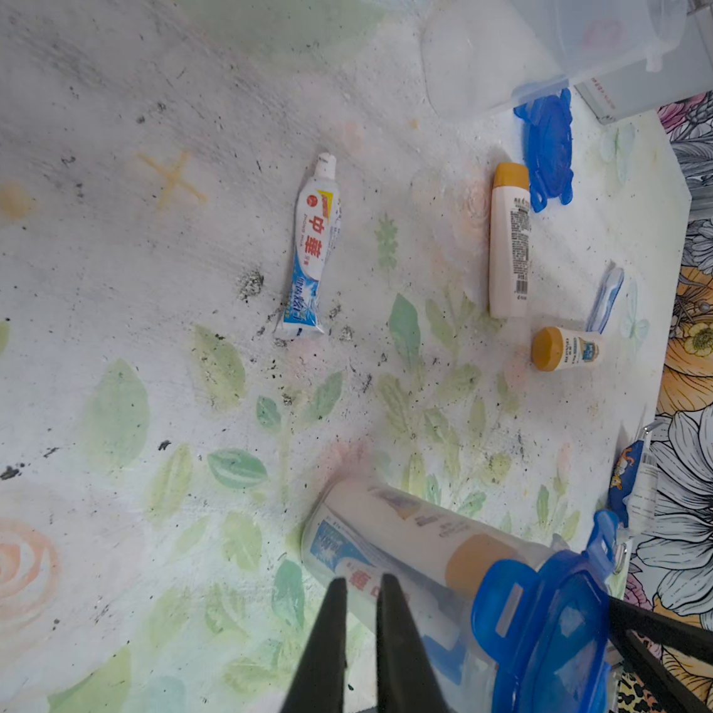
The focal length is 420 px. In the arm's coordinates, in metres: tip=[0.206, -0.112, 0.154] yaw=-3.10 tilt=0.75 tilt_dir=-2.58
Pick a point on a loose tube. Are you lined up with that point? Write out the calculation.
Loose tube: pixel (313, 249)
Where the gripper would land if it went straight down: (179, 443)
Gap right in the image: about 0.073 m
Gap up in the image: about 0.093 m
Image right, in the arm's axes = (cos(yaw), sin(yaw)) = (cos(-3.10), sin(-3.10)) = (-0.999, -0.042)
Image up, in the arm's axes = (-sin(yaw), cos(yaw)) = (0.042, -0.999)
Move = gap right * image right + gap up * image up = 0.073 * (-0.999, -0.042) + 0.093 * (0.042, -0.999) = (-0.069, -0.096) m
Target = tip + move = (0.206, -0.112) + (-0.069, -0.096) = (0.137, -0.208) m
Distance to move = sqrt((-0.069)^2 + (-0.096)^2) = 0.118 m
Lined up (within 0.02 m)? 0.118 >= 0.02, so no
